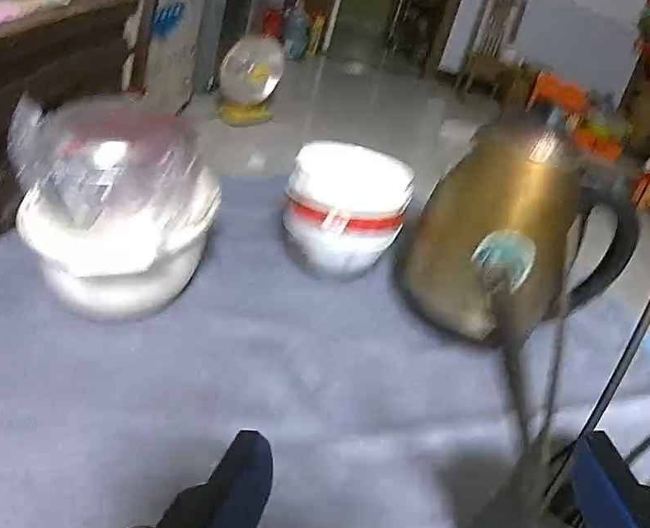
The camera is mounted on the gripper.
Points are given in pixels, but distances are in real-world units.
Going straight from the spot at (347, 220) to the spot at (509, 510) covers 288 mm.
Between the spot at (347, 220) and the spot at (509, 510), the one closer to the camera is the spot at (509, 510).
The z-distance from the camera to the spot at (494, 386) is 431 mm.
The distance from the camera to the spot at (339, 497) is 317 mm.
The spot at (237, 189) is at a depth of 637 mm.
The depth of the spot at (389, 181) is 484 mm.
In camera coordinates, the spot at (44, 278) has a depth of 440 mm.
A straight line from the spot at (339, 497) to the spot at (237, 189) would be 423 mm long.
